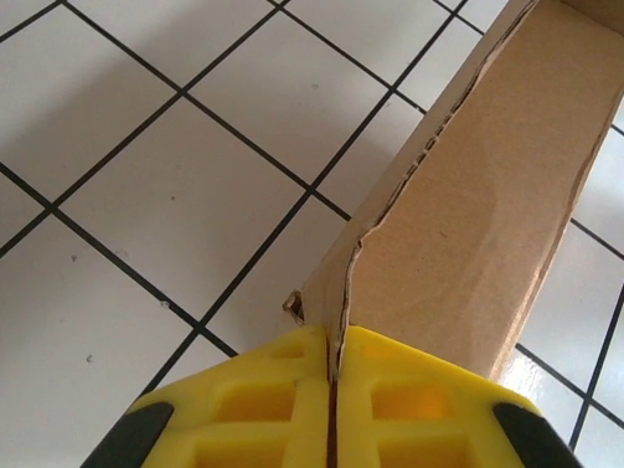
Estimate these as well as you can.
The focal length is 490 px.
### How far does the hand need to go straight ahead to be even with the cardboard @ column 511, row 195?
5.1 centimeters

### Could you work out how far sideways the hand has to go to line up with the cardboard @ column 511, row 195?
5.1 centimeters right

